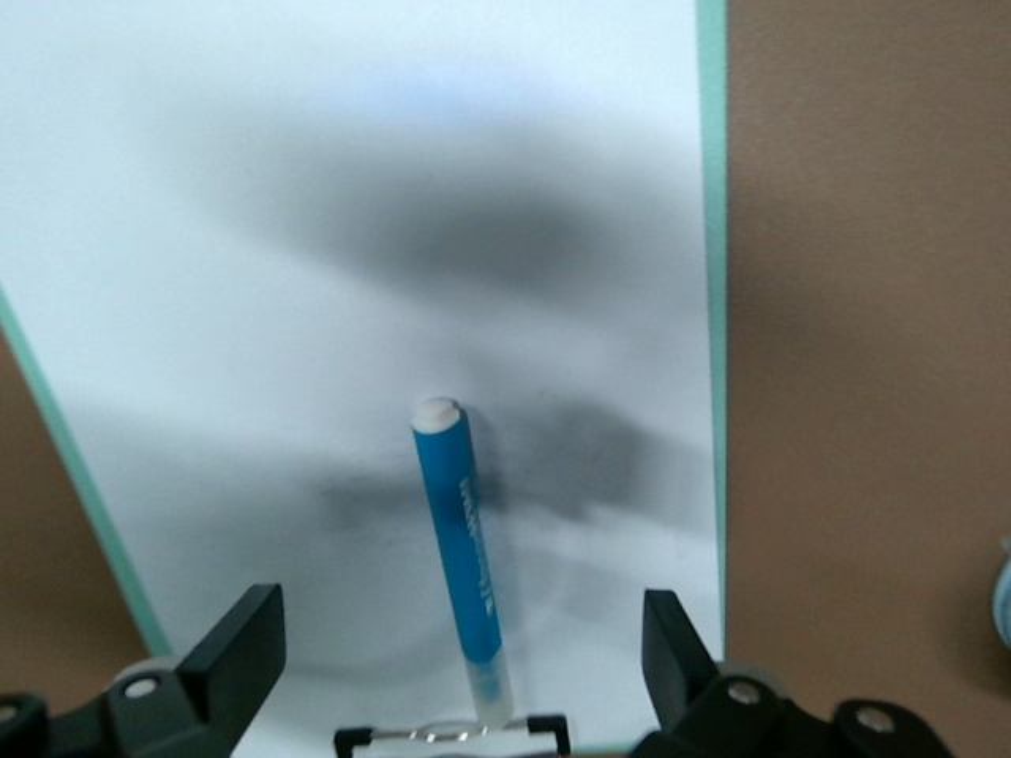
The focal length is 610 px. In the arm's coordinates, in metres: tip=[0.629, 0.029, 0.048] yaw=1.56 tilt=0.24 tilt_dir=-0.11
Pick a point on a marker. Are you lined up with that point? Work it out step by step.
Marker: at (462, 545)
Spot straight below the gripper: (477, 526)
Offset right in the picture: about -0.005 m
Offset up in the picture: about -0.006 m
Picture right, in the arm's axes = (cos(yaw), sin(yaw)) = (cos(1.56), sin(1.56)) = (0.011, 1.000)
Picture up, in the arm's axes = (-sin(yaw), cos(yaw)) = (-1.000, 0.011)
Move = offset right * picture right + offset up * picture up = -0.005 * (0.011, 1.000) + (-0.006) * (-1.000, 0.011) = (0.006, -0.005) m
Goal = tip + move = (0.629, 0.029) + (0.006, -0.005) = (0.635, 0.024) m
Distance to move = sqrt(0.006^2 + (-0.005)^2) = 0.008 m
Lined up (within 0.02 m)? 0.008 < 0.02, so yes
